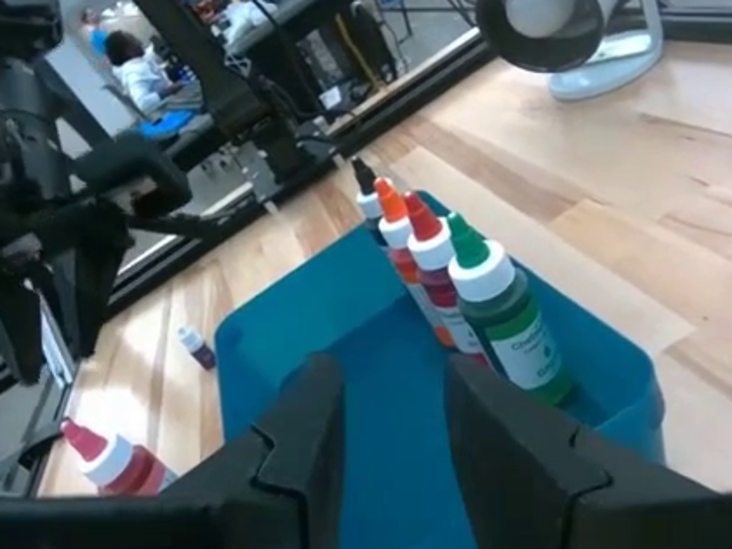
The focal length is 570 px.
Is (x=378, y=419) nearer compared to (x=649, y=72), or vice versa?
(x=378, y=419)

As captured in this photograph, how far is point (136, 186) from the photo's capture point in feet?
1.021

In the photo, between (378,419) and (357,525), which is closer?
(357,525)

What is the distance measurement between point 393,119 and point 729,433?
0.588 m

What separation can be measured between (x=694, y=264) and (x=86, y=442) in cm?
35.4

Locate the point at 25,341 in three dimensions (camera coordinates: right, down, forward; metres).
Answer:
(-0.191, 0.037, 0.307)

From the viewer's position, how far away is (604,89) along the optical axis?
20.66 inches

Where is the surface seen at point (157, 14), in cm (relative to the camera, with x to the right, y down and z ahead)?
(-22.8, -28.3, 60.4)

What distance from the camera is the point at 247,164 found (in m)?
0.826

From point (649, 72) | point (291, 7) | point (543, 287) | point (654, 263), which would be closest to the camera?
point (543, 287)

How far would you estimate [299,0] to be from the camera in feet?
4.117

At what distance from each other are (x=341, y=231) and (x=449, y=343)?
248 millimetres

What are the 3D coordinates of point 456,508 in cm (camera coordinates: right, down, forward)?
(4.5, 11.8, 28.6)

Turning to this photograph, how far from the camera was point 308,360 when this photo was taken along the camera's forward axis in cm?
44.5

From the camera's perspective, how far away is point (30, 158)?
30.9cm

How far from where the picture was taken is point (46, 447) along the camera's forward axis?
56.5cm

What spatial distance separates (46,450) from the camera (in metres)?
0.562

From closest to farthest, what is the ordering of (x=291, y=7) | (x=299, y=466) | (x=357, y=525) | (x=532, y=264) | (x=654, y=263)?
(x=299, y=466), (x=357, y=525), (x=654, y=263), (x=532, y=264), (x=291, y=7)

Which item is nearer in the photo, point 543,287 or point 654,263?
point 543,287

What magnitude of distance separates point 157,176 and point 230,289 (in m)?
0.329

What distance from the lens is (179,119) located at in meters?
1.251

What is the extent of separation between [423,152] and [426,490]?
422 millimetres

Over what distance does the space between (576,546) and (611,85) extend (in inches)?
21.29
